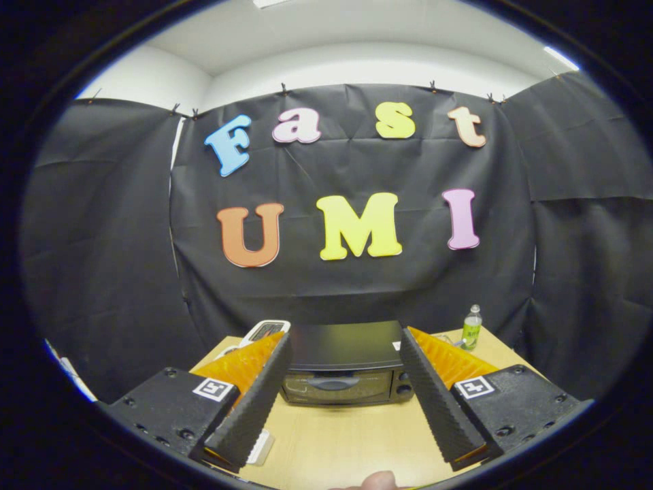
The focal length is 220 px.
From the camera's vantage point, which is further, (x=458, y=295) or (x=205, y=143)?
(x=205, y=143)

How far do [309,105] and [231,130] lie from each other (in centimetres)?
41.8

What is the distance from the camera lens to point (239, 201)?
3.038 feet

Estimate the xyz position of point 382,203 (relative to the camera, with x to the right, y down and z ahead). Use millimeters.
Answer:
(220, -189, 853)

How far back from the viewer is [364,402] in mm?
378

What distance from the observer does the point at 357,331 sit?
53.4 cm

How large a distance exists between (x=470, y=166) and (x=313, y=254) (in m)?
0.824

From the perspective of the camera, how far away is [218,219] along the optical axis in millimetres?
929

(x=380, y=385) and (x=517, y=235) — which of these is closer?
(x=380, y=385)

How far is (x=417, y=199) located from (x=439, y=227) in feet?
0.513

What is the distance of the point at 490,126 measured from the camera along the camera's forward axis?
739mm

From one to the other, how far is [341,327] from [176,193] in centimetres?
103.6

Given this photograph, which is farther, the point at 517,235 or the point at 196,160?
the point at 196,160

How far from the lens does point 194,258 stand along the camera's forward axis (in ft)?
2.948

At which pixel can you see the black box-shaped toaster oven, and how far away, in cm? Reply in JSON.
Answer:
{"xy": [347, 367], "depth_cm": 36.9}

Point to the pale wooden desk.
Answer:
[347,442]

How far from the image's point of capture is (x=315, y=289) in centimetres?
85.6

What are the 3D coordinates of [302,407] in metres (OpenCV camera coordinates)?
(-0.072, 0.455, 0.403)

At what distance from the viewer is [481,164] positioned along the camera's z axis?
0.761 m
